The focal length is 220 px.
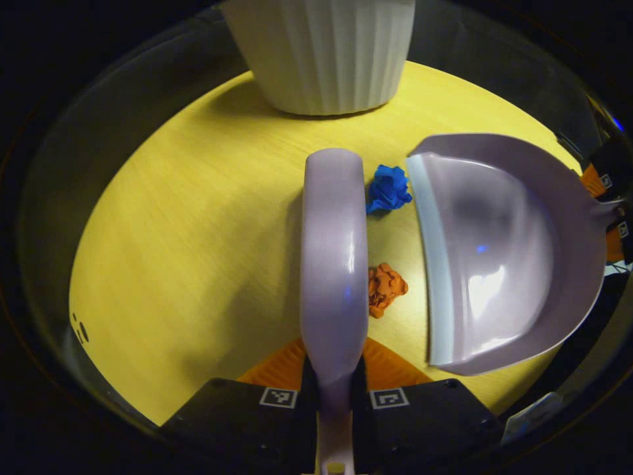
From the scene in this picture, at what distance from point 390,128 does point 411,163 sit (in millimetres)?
54

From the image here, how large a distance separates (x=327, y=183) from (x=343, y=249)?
0.137ft

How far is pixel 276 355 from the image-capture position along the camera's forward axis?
10.2 cm

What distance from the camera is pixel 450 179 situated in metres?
0.163

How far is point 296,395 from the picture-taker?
0.062 metres

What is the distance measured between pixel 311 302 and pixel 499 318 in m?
0.174

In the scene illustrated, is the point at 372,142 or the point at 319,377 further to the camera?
the point at 372,142

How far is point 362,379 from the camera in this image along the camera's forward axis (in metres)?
0.077

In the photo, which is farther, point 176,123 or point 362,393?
point 176,123

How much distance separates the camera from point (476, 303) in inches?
5.10

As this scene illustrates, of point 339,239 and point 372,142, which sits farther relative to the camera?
point 372,142

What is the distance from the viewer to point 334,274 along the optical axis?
9.5cm

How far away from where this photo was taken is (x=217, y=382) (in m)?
0.064

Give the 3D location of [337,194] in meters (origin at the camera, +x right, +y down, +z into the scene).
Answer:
(0.011, -0.026, 0.108)

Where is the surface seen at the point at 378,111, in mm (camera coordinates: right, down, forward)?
(67, -162, 191)

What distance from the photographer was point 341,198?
10.7 cm

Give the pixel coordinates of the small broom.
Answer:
(334, 257)

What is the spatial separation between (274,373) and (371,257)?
4.30 inches

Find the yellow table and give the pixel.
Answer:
(186, 251)
